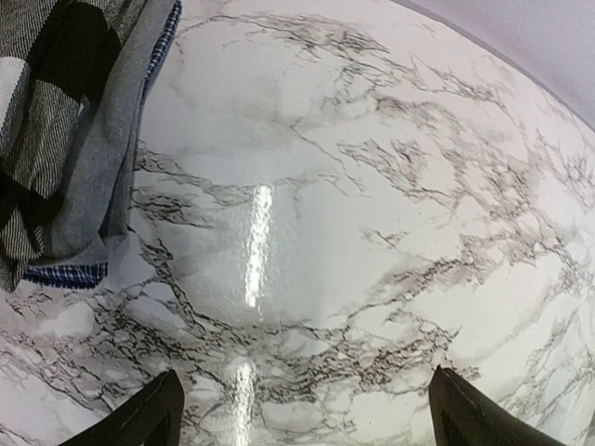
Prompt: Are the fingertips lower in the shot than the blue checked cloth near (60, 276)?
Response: yes

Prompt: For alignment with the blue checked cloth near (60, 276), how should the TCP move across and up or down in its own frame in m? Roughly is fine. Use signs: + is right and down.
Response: (-0.12, -0.01)

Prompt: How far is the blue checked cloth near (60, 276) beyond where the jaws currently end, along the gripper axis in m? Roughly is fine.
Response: 0.04

